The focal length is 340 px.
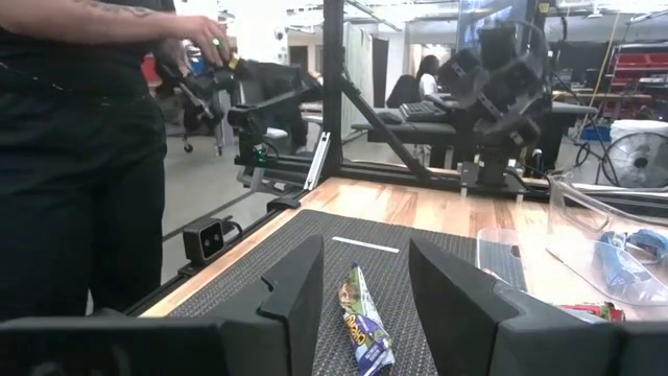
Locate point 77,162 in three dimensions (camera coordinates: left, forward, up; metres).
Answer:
(0.453, 0.590, 0.049)

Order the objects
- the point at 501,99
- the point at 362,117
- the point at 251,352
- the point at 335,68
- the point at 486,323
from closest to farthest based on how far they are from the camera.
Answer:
the point at 251,352
the point at 486,323
the point at 501,99
the point at 335,68
the point at 362,117

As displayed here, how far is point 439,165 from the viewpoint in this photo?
1.255 metres

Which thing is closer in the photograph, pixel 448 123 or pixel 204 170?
pixel 448 123

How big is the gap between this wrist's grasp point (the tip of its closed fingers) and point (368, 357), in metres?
0.214

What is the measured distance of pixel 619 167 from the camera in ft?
11.032

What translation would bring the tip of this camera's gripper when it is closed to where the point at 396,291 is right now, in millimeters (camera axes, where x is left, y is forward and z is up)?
(-62, 295, -102)

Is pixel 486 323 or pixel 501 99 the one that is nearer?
pixel 486 323

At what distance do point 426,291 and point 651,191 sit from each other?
0.917 meters

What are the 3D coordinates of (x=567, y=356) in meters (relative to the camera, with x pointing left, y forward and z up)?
(-0.030, 0.044, -0.022)

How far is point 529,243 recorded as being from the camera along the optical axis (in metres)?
0.520

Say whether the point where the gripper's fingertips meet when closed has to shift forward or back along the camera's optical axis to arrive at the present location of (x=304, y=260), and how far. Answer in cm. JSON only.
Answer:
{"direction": "back", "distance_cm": 2.4}

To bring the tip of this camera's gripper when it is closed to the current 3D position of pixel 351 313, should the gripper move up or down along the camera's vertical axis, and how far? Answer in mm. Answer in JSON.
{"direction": "down", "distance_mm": 102}

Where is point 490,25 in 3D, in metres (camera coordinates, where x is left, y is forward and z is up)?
(-0.265, 0.576, 0.282)

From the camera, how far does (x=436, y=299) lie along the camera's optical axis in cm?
8.4

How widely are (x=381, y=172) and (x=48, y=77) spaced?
0.647 m

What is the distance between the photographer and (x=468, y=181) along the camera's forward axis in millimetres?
732

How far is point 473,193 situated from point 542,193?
0.133m

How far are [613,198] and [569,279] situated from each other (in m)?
0.373

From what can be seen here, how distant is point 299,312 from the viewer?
0.067 meters

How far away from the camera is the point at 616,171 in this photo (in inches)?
132.94

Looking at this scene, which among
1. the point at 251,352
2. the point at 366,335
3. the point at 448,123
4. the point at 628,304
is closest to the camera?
the point at 251,352

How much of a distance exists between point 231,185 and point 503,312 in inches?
138.35

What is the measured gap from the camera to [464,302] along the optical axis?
70 mm

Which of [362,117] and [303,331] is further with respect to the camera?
[362,117]

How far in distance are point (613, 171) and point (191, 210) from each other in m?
4.064

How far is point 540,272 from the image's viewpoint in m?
0.445
